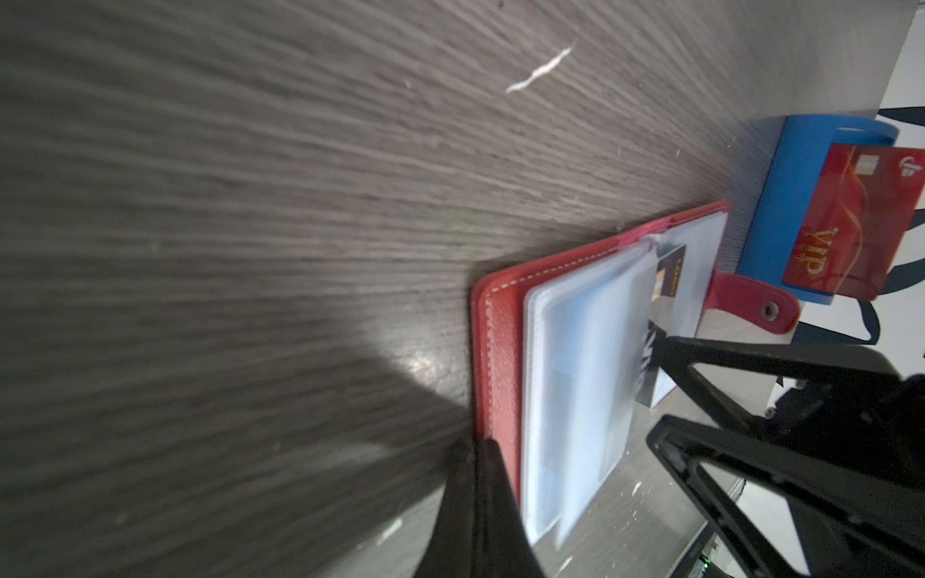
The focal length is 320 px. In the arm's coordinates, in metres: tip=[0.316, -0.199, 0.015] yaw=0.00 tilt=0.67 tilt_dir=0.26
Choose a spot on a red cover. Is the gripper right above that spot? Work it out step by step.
Red cover: at (495, 350)
Spot straight below the gripper: (465, 463)
Error right in the picture ≈ 0.006 m
Error up in the picture ≈ 0.036 m
Picture right, in the arm's axes = (cos(yaw), sin(yaw)) = (cos(0.00), sin(0.00)) = (1.000, 0.000)
Picture up, in the arm's axes = (-sin(yaw), cos(yaw)) = (0.000, 1.000)
Move = error right * picture right + error up * picture up = 0.006 * (1.000, 0.000) + 0.036 * (0.000, 1.000) = (0.006, 0.036) m
Target = tip + move = (0.316, -0.199) + (0.006, 0.036) = (0.322, -0.163) m
Length of the move = sqrt(0.006^2 + 0.036^2) = 0.036 m
Lined up (within 0.02 m)? 0.036 >= 0.02, so no
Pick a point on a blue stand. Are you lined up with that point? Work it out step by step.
Blue stand: at (791, 201)
Spot straight below the gripper: (465, 463)
Error right in the picture ≈ 0.239 m
Error up in the picture ≈ 0.060 m
Picture right, in the arm's axes = (cos(yaw), sin(yaw)) = (cos(0.00), sin(0.00)) = (1.000, 0.000)
Picture up, in the arm's axes = (-sin(yaw), cos(yaw)) = (0.000, 1.000)
Move = error right * picture right + error up * picture up = 0.239 * (1.000, 0.000) + 0.060 * (0.000, 1.000) = (0.239, 0.060) m
Target = tip + move = (0.316, -0.199) + (0.239, 0.060) = (0.555, -0.139) m
Length of the move = sqrt(0.239^2 + 0.060^2) = 0.246 m
Lined up (within 0.02 m)? 0.246 >= 0.02, so no
